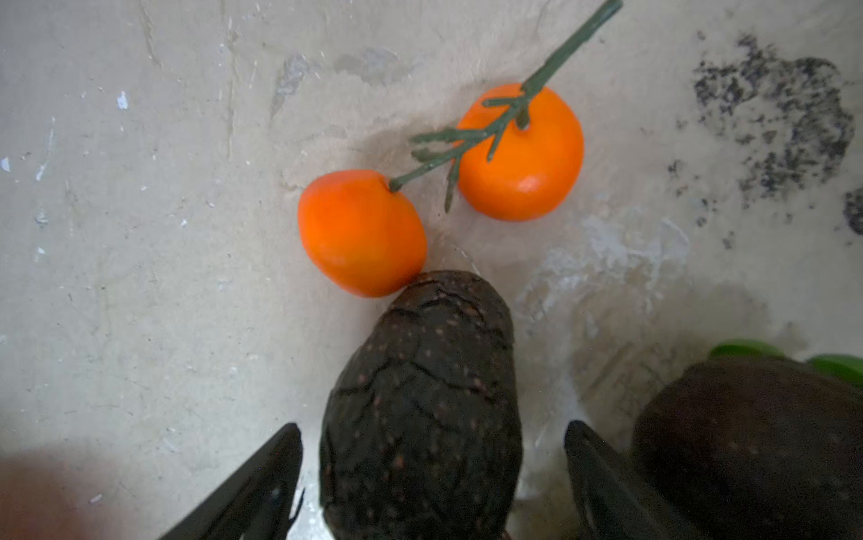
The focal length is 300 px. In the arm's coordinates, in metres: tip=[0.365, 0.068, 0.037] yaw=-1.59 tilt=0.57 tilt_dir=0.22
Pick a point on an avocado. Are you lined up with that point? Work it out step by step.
Avocado: pixel (420, 402)
Going straight down, the gripper lands at: (427, 442)
Offset right in the image ≈ 0.004 m
Offset up in the image ≈ 0.020 m
Image right, in the arm's axes = (cos(yaw), sin(yaw)) = (cos(-1.59), sin(-1.59)) = (-0.019, -1.000)
Image up, in the arm's axes = (-sin(yaw), cos(yaw)) = (1.000, -0.019)
Move = offset right · image right + offset up · image up = 0.004 · (-0.019, -1.000) + 0.020 · (1.000, -0.019) = (0.020, -0.004) m
Goal = tip + move = (0.365, 0.068) + (0.020, -0.004) = (0.385, 0.064) m
Length of the move = √(0.020² + (-0.004)²) = 0.02040 m
Lined up (within 0.02 m)? 0.02040 ≥ 0.02, so no
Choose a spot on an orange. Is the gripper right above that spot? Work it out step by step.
Orange: pixel (362, 231)
Going straight down, the gripper lands at: (427, 442)
Offset right in the image ≈ -0.016 m
Offset up in the image ≈ 0.060 m
Image right, in the arm's axes = (cos(yaw), sin(yaw)) = (cos(-1.59), sin(-1.59)) = (-0.019, -1.000)
Image up, in the arm's axes = (-sin(yaw), cos(yaw)) = (1.000, -0.019)
Move = offset right · image right + offset up · image up = -0.016 · (-0.019, -1.000) + 0.060 · (1.000, -0.019) = (0.060, 0.015) m
Goal = tip + move = (0.365, 0.068) + (0.060, 0.015) = (0.425, 0.083) m
Length of the move = √(0.060² + 0.015²) = 0.062 m
Lined up (within 0.02 m)? 0.062 ≥ 0.02, so no
